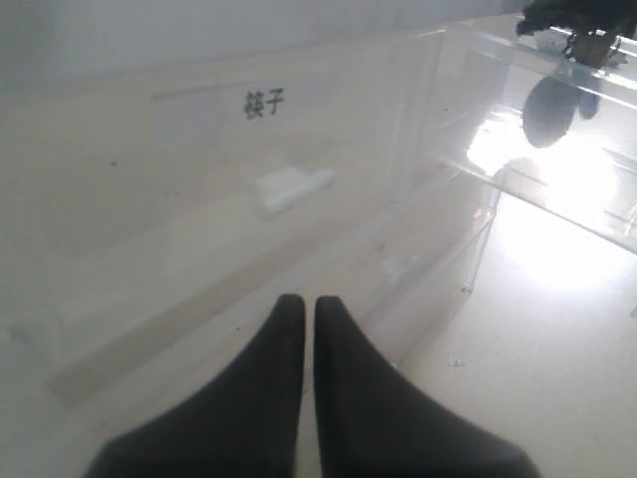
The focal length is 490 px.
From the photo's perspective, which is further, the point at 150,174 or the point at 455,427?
the point at 150,174

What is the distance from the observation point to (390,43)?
5.93 inches

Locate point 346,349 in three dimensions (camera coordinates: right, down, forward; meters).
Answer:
(0.005, 0.024, 0.089)

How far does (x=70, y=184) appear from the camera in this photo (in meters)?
0.08

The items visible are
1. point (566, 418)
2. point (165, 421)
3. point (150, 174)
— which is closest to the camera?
point (165, 421)

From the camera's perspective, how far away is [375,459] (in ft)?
0.17

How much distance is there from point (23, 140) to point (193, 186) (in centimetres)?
3.6

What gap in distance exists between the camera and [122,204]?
88 mm

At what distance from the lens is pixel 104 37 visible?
6.7cm

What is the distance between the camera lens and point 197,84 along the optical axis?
0.294 ft

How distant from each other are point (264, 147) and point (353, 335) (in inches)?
1.93

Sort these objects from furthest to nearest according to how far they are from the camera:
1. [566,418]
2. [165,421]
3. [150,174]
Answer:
[566,418] > [150,174] > [165,421]

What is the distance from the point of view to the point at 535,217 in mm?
513

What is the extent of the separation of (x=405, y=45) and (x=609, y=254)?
39.4cm

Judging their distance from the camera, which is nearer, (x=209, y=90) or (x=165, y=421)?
(x=165, y=421)

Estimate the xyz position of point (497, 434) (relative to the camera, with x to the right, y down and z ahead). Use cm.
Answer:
(10.5, 12.7, 28.9)

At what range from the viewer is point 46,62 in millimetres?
62

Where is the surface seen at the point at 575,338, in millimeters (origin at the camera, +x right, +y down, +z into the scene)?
(189, 89, 361)

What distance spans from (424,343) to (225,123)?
0.28m

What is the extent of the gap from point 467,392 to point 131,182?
285mm

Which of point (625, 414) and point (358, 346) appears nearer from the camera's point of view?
point (358, 346)

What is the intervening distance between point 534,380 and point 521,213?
0.23 m

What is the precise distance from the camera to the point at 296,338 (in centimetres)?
9.3
